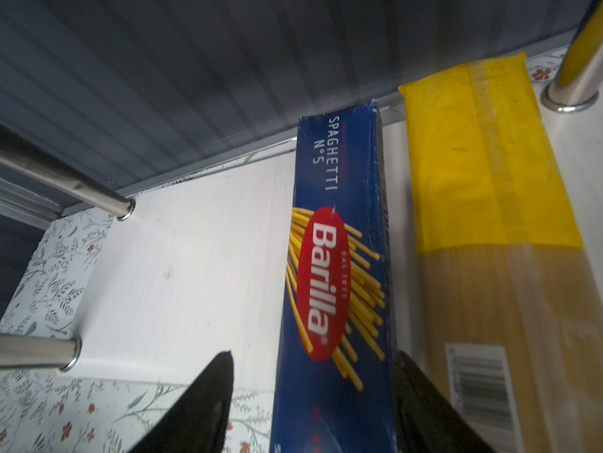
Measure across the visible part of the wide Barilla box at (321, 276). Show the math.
Physical size ≈ 6.3 cm
Endpoints: (285, 276), (389, 276)
Size in the image = 389 - 285 = 104 px
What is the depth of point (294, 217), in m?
0.18
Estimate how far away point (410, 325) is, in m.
0.16
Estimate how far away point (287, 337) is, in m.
0.15
